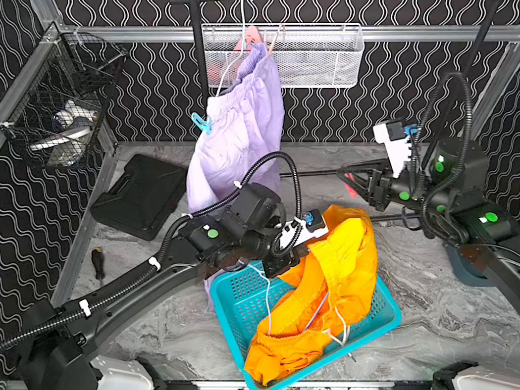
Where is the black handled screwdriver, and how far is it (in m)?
(97, 256), 0.959 m
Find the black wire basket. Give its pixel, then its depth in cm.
(56, 120), 85.8 cm
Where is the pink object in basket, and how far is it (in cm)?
(252, 35), 90.1 cm
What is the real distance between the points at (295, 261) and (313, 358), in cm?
24.1
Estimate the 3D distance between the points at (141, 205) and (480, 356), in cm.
89.9
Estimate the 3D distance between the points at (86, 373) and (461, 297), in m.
0.843
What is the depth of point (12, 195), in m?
0.794
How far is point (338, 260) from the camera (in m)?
0.719
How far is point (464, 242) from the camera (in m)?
0.513
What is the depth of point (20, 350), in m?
0.440
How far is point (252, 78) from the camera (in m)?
0.710
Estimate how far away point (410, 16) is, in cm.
94.8
